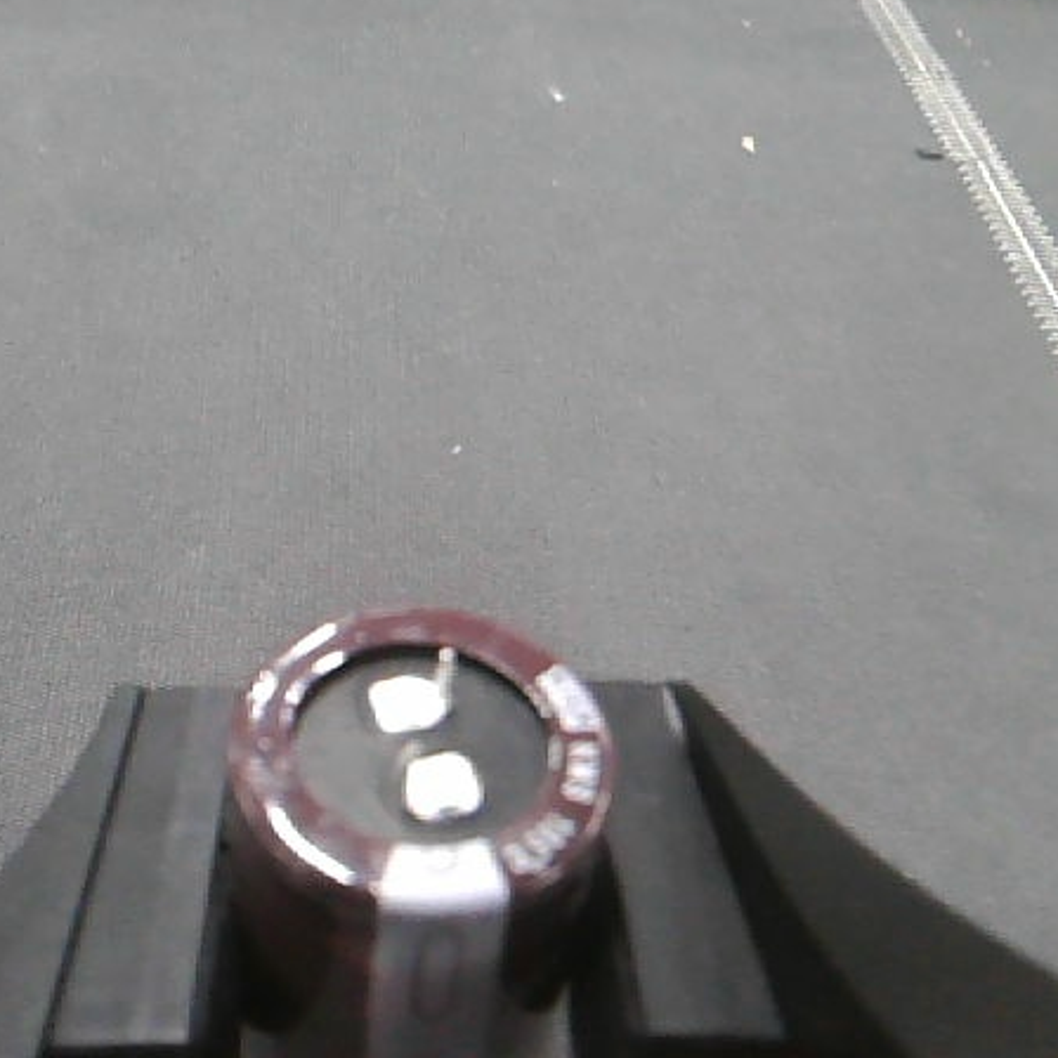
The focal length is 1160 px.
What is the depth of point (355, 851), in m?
0.08
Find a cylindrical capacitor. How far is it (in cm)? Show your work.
Location: (419, 761)
Opposite edges: (230, 833), (598, 833)
Size in the image = 598 - 230 = 368 px
Physical size ~ 2.7 cm
Distance = focal length * physical size / size in the image = 1160 * 2.7 / 368 = 8.5 cm
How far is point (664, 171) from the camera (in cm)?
53.3
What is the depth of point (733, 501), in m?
0.41
